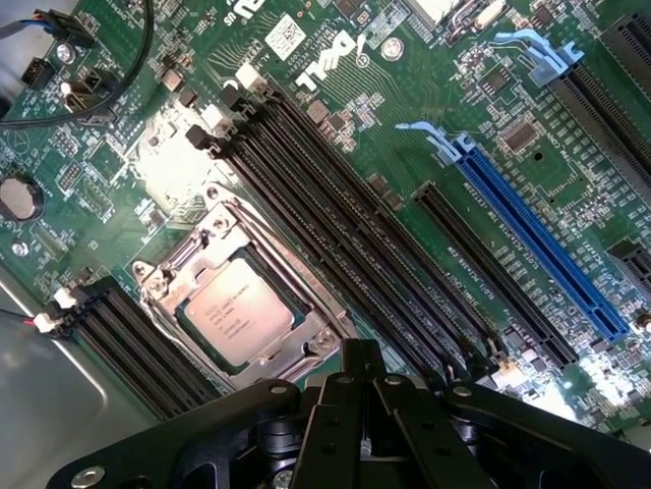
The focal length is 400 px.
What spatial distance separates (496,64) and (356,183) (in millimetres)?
66

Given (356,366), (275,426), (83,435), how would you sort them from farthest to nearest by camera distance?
(83,435)
(356,366)
(275,426)

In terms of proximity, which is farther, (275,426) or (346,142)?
(346,142)

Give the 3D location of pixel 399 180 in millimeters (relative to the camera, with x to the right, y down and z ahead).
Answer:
(30, -27, 160)

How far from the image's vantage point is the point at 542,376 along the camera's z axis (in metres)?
0.167

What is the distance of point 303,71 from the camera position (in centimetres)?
15.7

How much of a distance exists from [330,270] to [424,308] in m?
0.042

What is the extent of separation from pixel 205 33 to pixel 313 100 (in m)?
0.052

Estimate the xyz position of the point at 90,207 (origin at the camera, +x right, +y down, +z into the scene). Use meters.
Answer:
(-0.114, -0.020, 0.192)

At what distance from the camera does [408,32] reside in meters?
0.146

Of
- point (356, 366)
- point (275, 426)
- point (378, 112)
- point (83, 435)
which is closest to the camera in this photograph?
point (275, 426)

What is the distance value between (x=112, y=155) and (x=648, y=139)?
8.49 inches

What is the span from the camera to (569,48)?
0.124m

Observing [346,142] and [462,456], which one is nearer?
[462,456]

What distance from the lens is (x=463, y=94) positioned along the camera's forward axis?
0.483 ft

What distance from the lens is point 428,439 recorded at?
0.082m

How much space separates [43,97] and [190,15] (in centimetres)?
8.3

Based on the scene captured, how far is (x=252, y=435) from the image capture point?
0.320 ft

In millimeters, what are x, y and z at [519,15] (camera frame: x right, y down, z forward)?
(68, -81, 138)

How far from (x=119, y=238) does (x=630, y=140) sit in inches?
8.37

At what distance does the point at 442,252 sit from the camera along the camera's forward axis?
0.534 ft

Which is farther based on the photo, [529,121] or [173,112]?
[173,112]

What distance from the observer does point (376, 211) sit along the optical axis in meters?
0.159
